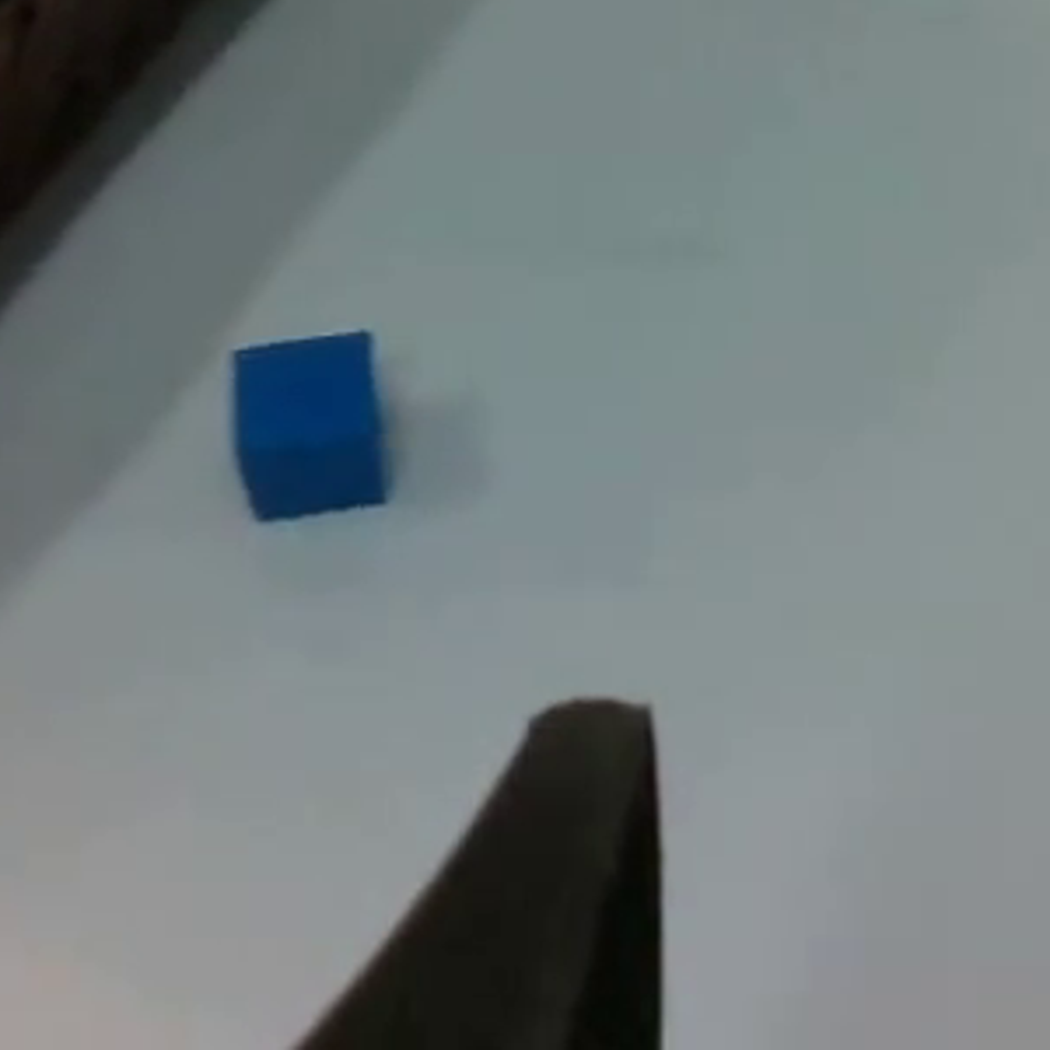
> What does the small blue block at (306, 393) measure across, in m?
0.030m
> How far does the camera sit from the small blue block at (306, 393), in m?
0.445m
